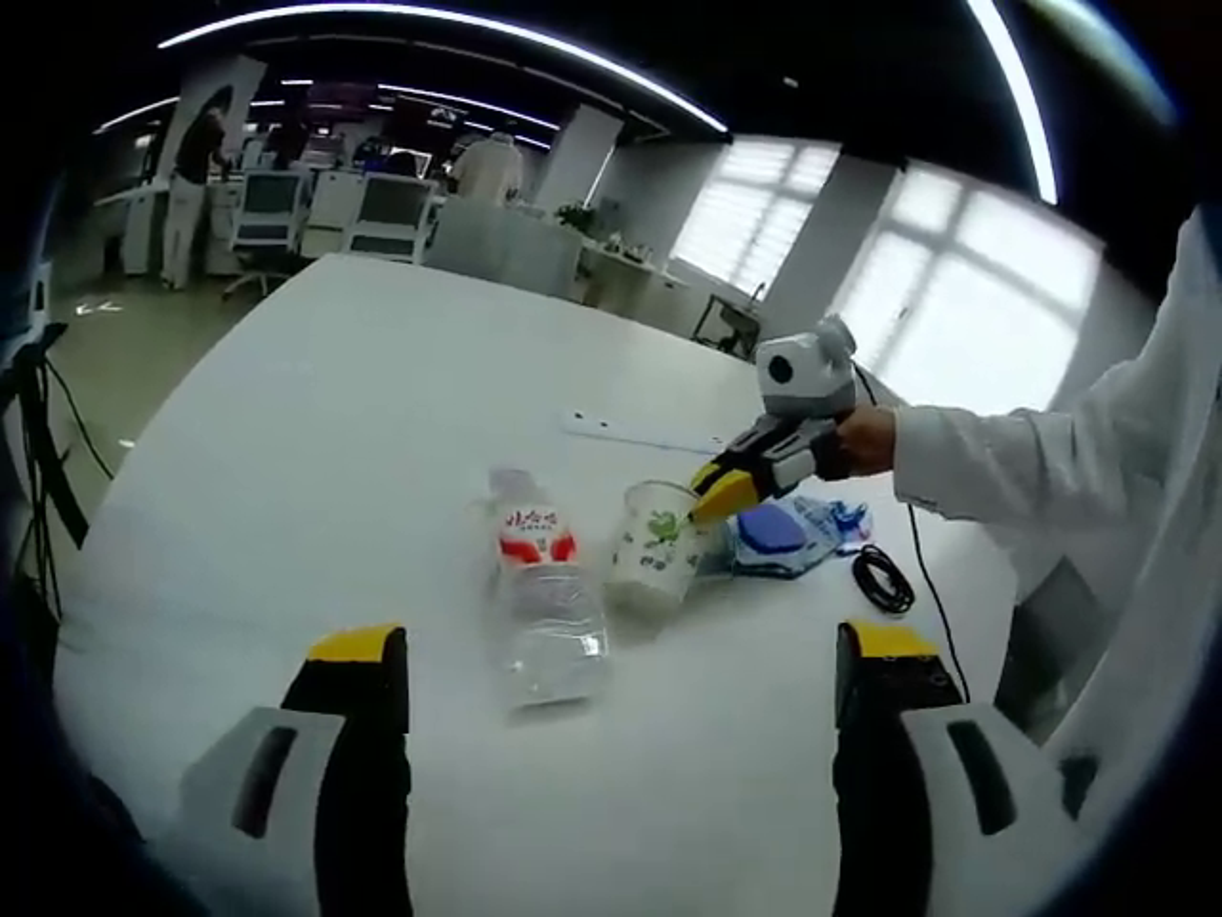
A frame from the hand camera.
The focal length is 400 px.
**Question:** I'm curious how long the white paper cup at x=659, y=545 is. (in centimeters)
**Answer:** 9.9 centimeters

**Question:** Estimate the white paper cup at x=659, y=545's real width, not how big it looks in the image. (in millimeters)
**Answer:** 65 millimeters

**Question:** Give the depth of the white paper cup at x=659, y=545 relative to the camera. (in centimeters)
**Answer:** 27.2 centimeters

